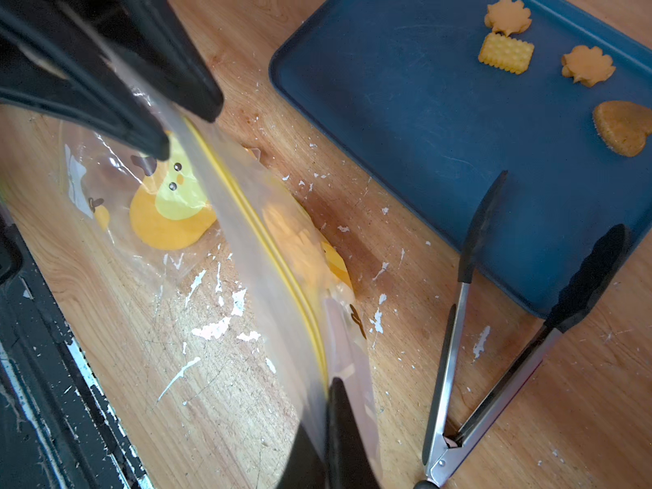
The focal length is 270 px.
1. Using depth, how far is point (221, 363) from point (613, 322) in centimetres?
34.9 cm
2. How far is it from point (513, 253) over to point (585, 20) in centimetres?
25.0 cm
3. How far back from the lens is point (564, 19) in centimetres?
28.9 cm
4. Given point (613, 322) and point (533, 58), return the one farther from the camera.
point (533, 58)
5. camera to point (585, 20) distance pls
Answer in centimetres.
28.1 cm
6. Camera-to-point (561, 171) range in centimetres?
26.0 cm
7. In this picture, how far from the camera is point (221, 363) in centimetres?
26.0 cm
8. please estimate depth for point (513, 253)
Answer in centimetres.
25.1 cm
